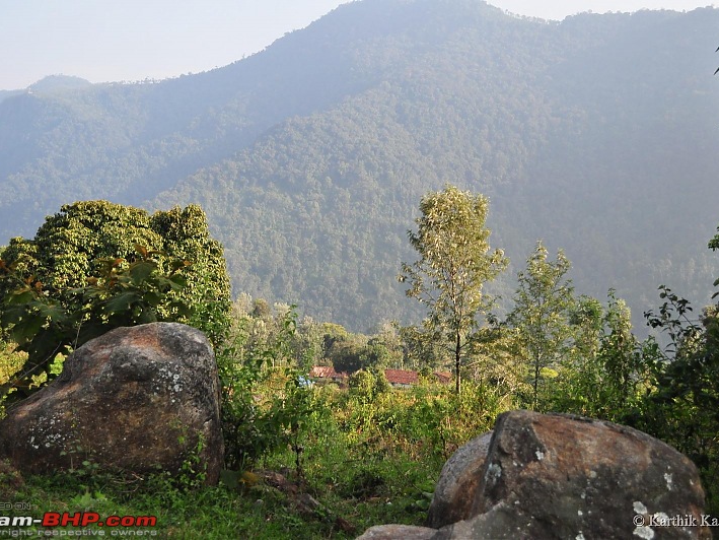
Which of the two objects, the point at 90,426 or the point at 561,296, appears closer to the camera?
the point at 90,426

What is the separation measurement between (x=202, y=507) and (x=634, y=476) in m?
3.59

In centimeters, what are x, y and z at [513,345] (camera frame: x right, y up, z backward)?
(698, -342, -2566)

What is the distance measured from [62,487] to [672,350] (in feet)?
21.0

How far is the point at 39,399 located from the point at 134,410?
1043mm

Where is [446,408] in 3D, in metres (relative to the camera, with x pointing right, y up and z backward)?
(1.52, -2.41, -9.91)

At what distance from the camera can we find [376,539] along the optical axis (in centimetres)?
408

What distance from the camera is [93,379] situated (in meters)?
5.59

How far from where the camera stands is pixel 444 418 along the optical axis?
9.67 meters

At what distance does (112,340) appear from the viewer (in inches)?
236

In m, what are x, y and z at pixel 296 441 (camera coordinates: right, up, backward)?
(-0.69, -1.88, -6.31)

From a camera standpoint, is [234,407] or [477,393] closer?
[234,407]

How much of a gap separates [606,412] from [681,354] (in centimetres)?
165

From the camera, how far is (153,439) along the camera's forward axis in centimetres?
543

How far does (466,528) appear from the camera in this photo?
11.4 ft

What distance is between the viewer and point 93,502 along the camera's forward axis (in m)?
4.50

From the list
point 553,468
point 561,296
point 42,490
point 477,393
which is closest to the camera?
point 553,468

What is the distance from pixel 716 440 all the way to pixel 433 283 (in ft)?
63.1

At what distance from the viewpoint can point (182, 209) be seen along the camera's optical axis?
33.7 meters

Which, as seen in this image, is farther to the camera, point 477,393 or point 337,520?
point 477,393

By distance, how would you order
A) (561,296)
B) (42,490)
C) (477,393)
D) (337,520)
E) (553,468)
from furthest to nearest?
(561,296)
(477,393)
(337,520)
(42,490)
(553,468)

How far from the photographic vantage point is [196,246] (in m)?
30.6

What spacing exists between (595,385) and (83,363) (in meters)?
6.34
